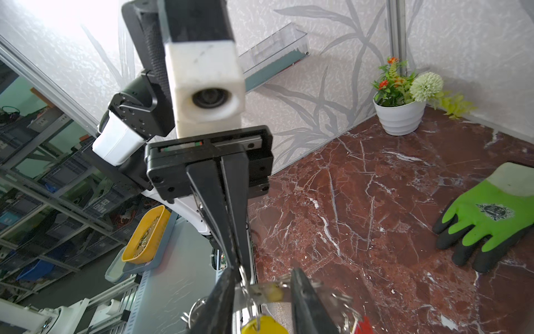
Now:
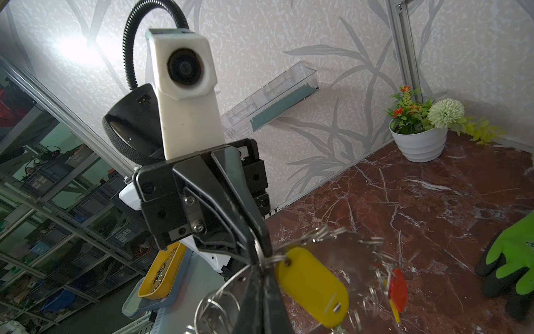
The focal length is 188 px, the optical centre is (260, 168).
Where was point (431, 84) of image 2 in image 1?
[416, 59]
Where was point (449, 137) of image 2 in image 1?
[426, 112]
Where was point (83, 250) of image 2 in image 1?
[58, 220]
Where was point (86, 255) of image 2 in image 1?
[61, 226]
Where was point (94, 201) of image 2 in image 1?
[66, 170]
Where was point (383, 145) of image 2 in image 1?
[365, 119]
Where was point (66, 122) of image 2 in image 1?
[24, 74]
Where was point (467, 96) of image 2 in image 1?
[447, 73]
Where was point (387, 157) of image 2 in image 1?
[369, 130]
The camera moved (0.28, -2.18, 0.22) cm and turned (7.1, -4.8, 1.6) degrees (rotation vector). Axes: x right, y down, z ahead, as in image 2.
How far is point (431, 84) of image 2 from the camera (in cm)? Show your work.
Match in image 1: (416, 59)
Lens distortion: small, but non-square pixels can throw off triangulation
Depth by eye ~ 61.1 cm
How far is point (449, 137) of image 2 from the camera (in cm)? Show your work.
Match in image 1: (426, 112)
Lens distortion: small
Without the rotation = (426, 112) rotated by (-7.1, 4.8, -1.6) degrees = (449, 128)
Disparity in y = 128 - 137 = -9 px, too small to triangulate
Depth by eye ~ 56.7 cm
